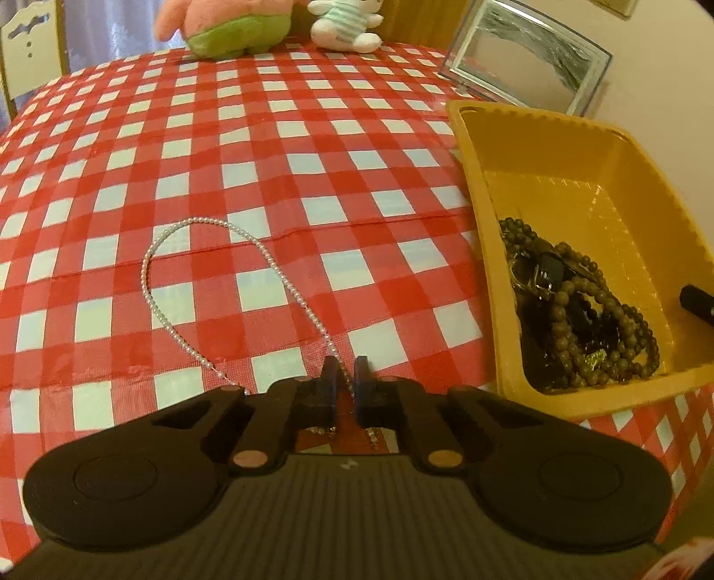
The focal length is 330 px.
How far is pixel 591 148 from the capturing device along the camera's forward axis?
250mm

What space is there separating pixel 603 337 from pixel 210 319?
228 mm

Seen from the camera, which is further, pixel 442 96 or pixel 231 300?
pixel 442 96

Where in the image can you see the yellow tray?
(487, 187)

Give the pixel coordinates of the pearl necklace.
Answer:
(144, 276)

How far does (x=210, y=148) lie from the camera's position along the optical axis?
0.819 feet

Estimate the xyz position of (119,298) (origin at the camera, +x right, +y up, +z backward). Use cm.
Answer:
(-13.5, -1.0, -16.3)

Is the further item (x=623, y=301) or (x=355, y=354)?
(x=623, y=301)

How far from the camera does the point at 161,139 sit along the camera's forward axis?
0.817 ft

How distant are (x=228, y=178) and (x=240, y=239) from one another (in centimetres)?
6.3

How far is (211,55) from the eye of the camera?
350 mm

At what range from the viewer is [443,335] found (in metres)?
0.185

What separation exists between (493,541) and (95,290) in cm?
22.1

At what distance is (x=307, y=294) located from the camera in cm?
18.7

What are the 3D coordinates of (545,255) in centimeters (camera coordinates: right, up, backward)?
(10.4, 1.4, -15.3)

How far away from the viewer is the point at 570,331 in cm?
14.7

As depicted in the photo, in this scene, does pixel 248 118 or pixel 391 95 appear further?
pixel 391 95

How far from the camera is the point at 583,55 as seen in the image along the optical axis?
0.916 ft

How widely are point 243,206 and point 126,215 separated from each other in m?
0.089
